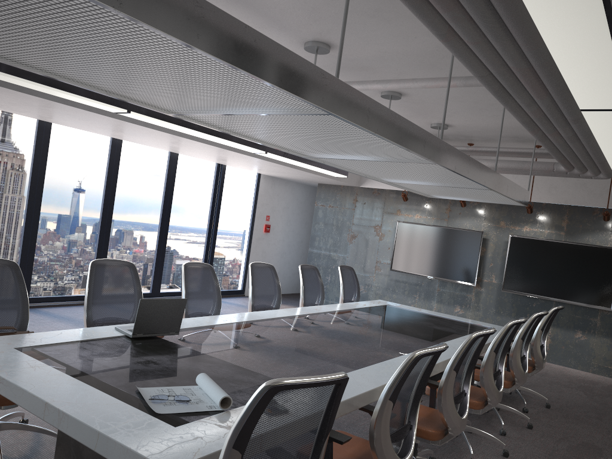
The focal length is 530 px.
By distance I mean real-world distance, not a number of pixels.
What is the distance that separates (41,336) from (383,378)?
7.20 feet

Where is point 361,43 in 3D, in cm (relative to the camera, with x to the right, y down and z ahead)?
(50, -167, 476)

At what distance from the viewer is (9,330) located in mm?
3520

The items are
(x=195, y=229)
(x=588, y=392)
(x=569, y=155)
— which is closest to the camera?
(x=569, y=155)

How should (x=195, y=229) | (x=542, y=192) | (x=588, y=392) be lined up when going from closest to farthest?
(x=588, y=392) → (x=542, y=192) → (x=195, y=229)

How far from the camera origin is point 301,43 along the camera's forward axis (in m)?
5.00

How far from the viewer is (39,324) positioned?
6.48m

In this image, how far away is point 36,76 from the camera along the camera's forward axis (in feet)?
13.4

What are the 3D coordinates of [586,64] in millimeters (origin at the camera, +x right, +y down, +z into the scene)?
(1097, -646, 2072)

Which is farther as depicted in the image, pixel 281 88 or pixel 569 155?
pixel 569 155

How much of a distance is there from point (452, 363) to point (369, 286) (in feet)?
22.9

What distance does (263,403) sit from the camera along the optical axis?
1783 millimetres

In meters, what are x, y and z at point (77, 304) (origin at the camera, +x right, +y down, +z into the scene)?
(-3.39, 1.11, 7.86)

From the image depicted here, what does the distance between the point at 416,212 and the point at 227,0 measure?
6.45 meters

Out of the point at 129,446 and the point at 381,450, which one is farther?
the point at 381,450

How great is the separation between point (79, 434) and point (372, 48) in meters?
3.97

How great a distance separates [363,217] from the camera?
1051 cm

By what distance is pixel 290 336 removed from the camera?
4.35m

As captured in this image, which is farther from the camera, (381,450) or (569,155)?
(569,155)

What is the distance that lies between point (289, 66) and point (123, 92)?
1.23 metres

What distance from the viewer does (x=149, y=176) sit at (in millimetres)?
8772

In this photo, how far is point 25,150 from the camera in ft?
23.2

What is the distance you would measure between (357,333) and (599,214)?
539 centimetres
